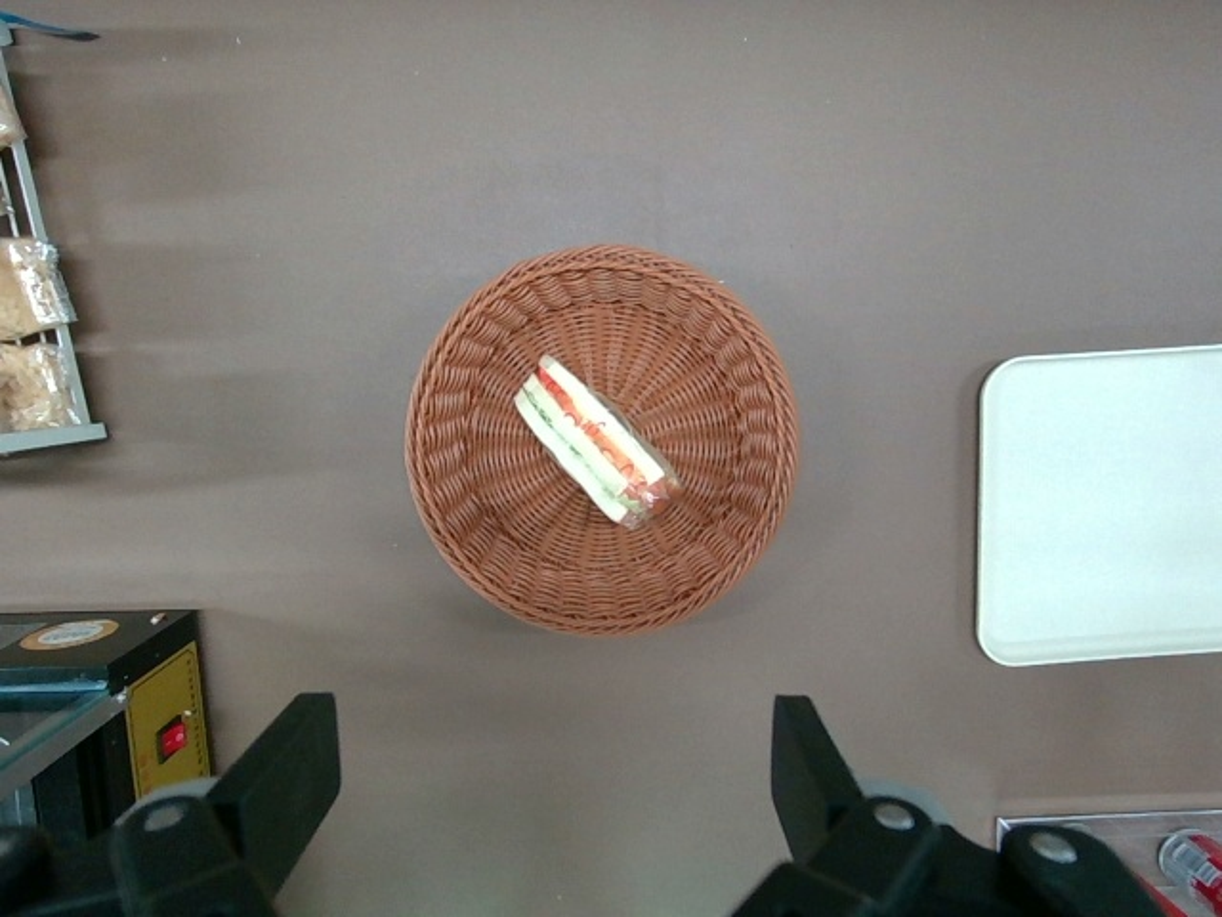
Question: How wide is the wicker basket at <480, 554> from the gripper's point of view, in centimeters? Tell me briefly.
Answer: In reality, the wicker basket at <480, 554> is 29.2 cm wide.

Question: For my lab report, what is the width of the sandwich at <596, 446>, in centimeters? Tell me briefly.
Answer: Measured across, the sandwich at <596, 446> comes to 5.3 cm.

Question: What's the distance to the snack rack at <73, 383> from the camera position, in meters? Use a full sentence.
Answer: The range from the camera to the snack rack at <73, 383> is 0.564 m.

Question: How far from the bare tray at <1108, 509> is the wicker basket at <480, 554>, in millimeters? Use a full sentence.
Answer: The distance of the wicker basket at <480, 554> from the bare tray at <1108, 509> is about 527 mm.

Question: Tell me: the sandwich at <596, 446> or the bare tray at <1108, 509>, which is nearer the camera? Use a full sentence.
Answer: Weighing the sandwich at <596, 446> against the bare tray at <1108, 509> for camera distance, the nearer is the sandwich.

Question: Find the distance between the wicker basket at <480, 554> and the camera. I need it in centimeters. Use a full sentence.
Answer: From the viewpoint of this photo, the wicker basket at <480, 554> is 58.1 cm away.

